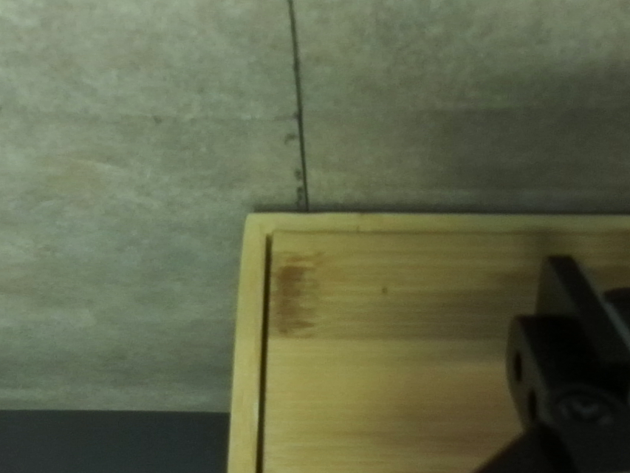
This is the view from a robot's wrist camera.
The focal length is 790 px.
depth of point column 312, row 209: 204 mm.
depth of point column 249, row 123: 168 mm.
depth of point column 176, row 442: 459 mm.
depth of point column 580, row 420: 109 mm.
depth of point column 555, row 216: 196 mm.
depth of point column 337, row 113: 164 mm.
